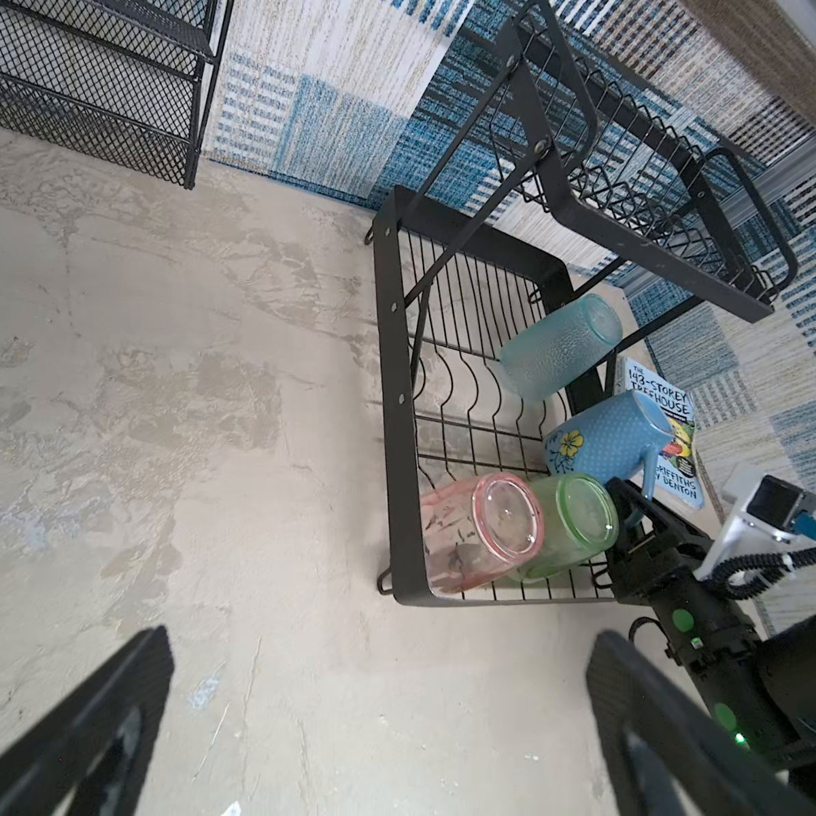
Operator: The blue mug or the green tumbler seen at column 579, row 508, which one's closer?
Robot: The green tumbler.
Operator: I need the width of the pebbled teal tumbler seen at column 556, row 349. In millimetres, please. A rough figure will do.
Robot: 69 millimetres.
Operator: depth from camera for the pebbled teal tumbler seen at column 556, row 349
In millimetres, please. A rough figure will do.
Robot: 488 millimetres.
